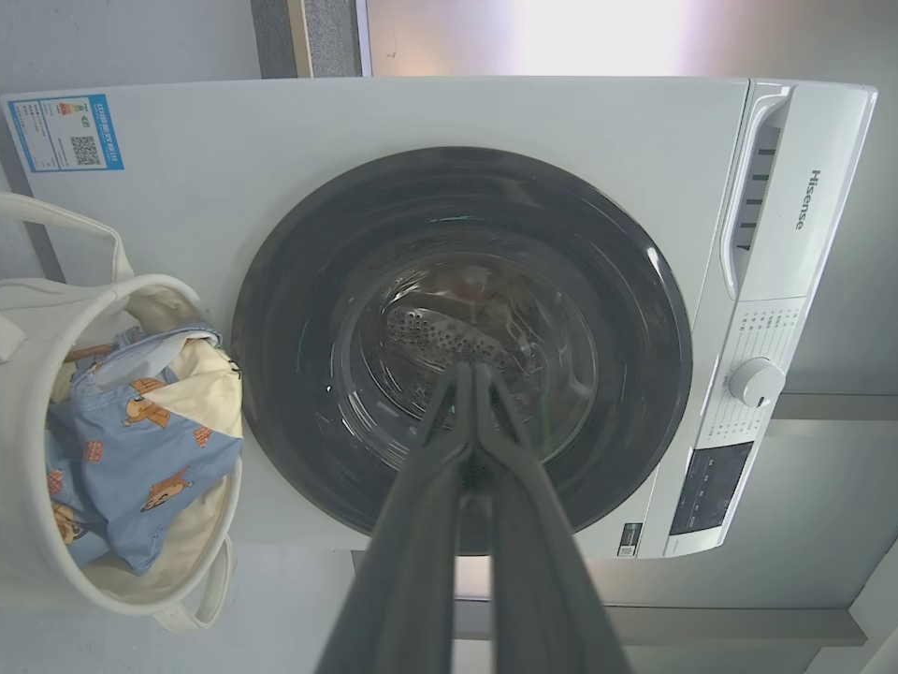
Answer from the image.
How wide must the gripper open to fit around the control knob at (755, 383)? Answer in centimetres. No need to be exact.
5 cm
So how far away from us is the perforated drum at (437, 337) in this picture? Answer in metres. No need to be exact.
0.55 m
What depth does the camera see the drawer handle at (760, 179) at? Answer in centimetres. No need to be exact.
43 cm
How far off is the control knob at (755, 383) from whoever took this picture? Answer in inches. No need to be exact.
20 in
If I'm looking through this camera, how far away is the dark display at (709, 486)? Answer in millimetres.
600 mm
